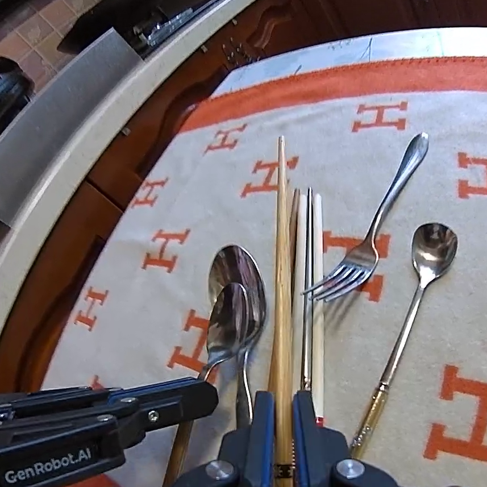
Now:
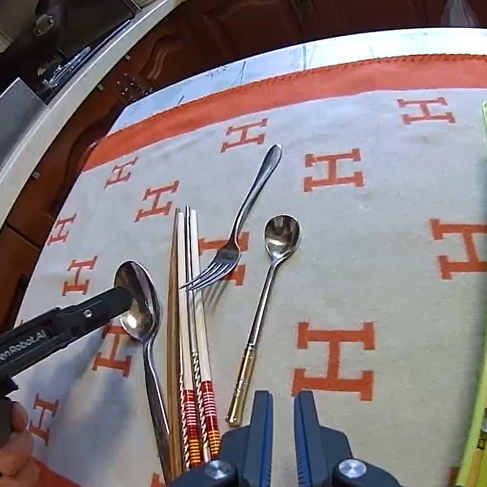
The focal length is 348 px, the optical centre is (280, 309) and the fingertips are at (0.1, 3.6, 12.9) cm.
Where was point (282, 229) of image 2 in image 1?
[437, 241]
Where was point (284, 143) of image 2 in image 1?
[431, 134]
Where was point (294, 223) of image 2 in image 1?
[451, 236]
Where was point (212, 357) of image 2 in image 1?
[328, 388]
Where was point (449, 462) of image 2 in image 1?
out of view
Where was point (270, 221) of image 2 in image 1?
[422, 227]
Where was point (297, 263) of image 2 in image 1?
[450, 287]
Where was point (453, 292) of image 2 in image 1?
out of view
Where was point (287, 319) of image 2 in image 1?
[432, 358]
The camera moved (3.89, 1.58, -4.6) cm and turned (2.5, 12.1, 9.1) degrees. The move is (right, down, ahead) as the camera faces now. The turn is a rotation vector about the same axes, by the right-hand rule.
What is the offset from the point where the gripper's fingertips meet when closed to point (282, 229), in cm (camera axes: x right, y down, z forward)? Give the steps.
In image 1: (437, 241)
Lens distortion: too large to triangulate
Depth by eye ≈ 23.3 cm
Right of the camera = (x - centre x) · depth / focal length = (282 - 280) · 23.3 / 348 = 0.1 cm
Down from the camera = (y - centre y) · depth / focal length = (229 - 309) · 23.3 / 348 = -5.4 cm
From the fingertips = (right, down, depth) - fingertips = (0.1, -5.4, 23.3) - (0.1, 3.6, 12.9) = (0.0, -9.0, 10.4) cm
Between the fingers? no
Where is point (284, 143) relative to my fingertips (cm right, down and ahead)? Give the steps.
In image 1: (431, 134)
Lens distortion: too large to triangulate
Depth by eye ≈ 28.7 cm
Right of the camera ≈ 0.3 cm
Down from the camera ≈ -14.9 cm
From the fingertips = (right, down, depth) - fingertips = (0.3, -14.9, 28.7) - (0.1, 3.6, 12.9) = (0.2, -18.5, 15.8) cm
Between the fingers? no
